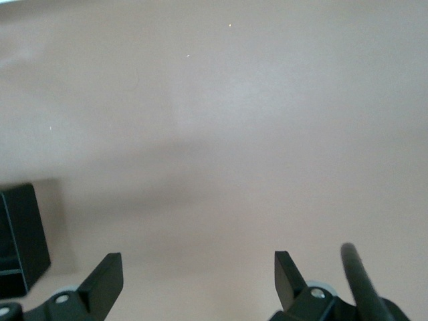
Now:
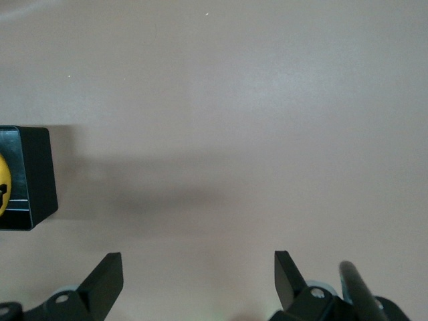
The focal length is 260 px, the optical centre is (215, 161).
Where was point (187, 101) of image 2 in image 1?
[177, 141]
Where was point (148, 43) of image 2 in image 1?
[131, 87]
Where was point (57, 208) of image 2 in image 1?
[49, 263]
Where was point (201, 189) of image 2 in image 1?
[200, 226]
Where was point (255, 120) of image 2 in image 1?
[246, 153]
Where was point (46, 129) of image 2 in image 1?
[30, 184]
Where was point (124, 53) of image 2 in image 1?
[107, 100]
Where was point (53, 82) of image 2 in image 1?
[33, 135]
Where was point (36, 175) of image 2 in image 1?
[26, 236]
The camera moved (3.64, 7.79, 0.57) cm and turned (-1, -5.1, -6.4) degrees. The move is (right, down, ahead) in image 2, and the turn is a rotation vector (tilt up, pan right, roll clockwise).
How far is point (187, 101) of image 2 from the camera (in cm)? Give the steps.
Match in image 1: (177, 141)
Lens distortion: small
With the camera's turn undone = (177, 141) rotated by (1, 5.1, 6.4) degrees = (203, 134)
Shift in y = 134 − 101 = 33 px
Pixels from centre = 134 − 161 = -27 px
Depth = (focal length × move down − pixels from centre × move ahead) / shift = (260 × 7.79 − (-27) × 0.57) / 33 = (2025.4 − (-15.39)) / 33 = 2040.79 / 33 = 61.8 cm
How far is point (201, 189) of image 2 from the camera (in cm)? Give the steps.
Match in image 1: (200, 226)
Lens distortion: small
With the camera's turn undone = (200, 226) rotated by (1, 5.1, 6.4) degrees = (216, 220)
Shift in y = 220 − 189 = 31 px
Pixels from centre = 220 − 161 = 59 px
Depth = (focal length × move down − pixels from centre × move ahead) / shift = (260 × 7.79 − 59 × 0.57) / 31 = (2025.4 − 33.63) / 31 = 1991.77 / 31 = 64.3 cm
